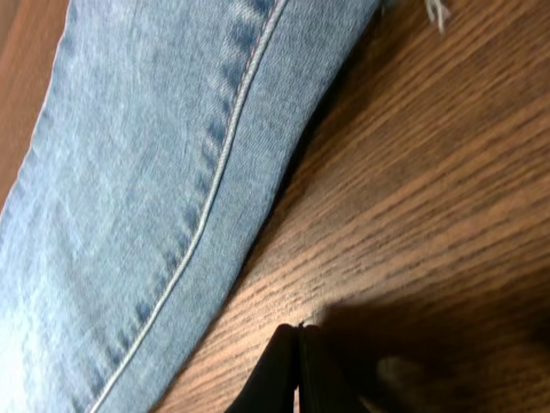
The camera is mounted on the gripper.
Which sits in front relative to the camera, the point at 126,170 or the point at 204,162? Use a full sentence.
Out of the point at 126,170 and the point at 204,162, closest to the camera is the point at 204,162.
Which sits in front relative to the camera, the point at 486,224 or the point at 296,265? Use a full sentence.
Out of the point at 486,224 and the point at 296,265, closest to the camera is the point at 486,224.
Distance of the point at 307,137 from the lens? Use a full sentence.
From the lens, the point at 307,137 is about 10.1 cm away.
